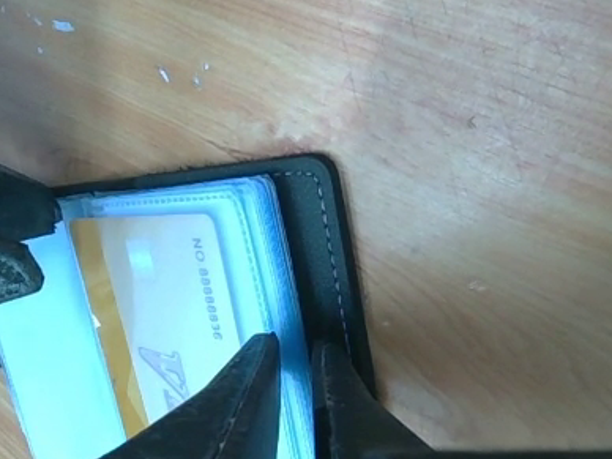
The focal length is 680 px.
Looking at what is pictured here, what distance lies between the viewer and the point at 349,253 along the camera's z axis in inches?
5.49

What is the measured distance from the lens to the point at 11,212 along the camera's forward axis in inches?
7.27

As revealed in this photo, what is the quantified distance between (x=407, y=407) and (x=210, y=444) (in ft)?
0.220

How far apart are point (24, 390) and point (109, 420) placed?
4.9cm

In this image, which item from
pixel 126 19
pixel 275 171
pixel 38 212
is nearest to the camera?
pixel 275 171

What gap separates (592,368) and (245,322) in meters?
0.074

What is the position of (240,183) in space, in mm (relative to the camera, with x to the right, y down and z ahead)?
(-14, -9, 145)

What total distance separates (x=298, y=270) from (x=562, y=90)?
0.211 ft

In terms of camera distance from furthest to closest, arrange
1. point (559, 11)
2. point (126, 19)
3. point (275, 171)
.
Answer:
point (126, 19) > point (275, 171) > point (559, 11)

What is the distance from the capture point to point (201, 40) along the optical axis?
0.151 metres

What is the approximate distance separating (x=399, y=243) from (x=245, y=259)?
3.5cm

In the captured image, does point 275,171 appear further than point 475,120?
Yes

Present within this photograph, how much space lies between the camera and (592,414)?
0.118 meters

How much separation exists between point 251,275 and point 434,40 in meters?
0.062

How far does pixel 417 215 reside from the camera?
130mm

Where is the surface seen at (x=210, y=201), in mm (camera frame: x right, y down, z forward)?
(-21, -6, 149)

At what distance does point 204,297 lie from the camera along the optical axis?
0.518 feet

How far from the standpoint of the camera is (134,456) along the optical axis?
0.082 meters

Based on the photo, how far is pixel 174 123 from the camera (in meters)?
0.163

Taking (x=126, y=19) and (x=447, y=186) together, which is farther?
(x=126, y=19)

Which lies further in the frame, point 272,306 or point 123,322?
point 123,322

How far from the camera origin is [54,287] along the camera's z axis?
19.9 centimetres

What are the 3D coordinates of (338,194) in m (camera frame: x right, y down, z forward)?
(0.007, -0.007, 0.137)
